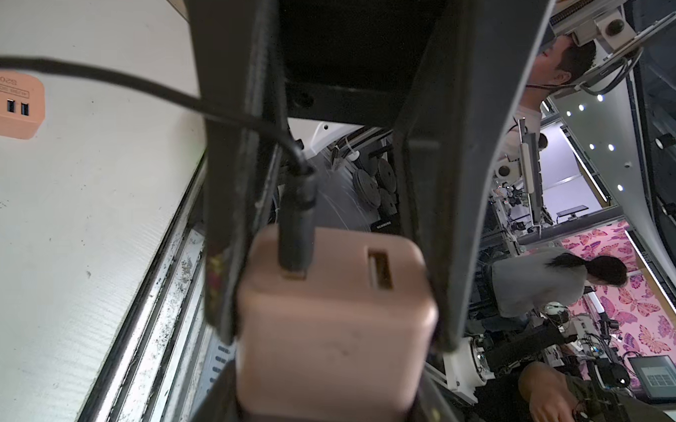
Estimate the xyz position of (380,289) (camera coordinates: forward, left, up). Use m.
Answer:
(0.072, -0.009, -0.015)

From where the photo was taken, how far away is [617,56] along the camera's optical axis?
0.552 metres

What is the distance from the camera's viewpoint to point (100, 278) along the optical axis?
0.322 metres

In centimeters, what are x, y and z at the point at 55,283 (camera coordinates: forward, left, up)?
(29.1, 25.4, -6.0)

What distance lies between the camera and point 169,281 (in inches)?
14.94

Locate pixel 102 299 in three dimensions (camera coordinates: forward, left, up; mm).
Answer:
(319, 229, -79)

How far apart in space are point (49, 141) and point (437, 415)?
411 millimetres

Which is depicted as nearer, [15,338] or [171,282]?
[15,338]

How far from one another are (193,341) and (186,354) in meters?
0.015

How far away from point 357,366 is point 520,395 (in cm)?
95.6

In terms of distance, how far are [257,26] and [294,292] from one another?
51 millimetres

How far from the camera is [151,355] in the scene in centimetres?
34.0

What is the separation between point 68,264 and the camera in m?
0.303

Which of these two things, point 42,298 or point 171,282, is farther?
point 171,282

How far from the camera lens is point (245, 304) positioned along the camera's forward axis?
69mm

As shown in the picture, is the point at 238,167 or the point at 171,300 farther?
the point at 171,300

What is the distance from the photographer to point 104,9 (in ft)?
1.370

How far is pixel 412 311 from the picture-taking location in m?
0.070

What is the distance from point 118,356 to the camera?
0.317m

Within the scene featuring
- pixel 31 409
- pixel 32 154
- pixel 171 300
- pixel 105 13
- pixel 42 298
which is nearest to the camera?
pixel 31 409

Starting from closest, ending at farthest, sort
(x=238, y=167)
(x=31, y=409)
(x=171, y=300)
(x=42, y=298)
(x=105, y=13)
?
1. (x=238, y=167)
2. (x=31, y=409)
3. (x=42, y=298)
4. (x=171, y=300)
5. (x=105, y=13)

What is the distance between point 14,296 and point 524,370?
3.010 feet

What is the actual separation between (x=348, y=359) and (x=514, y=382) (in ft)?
3.201
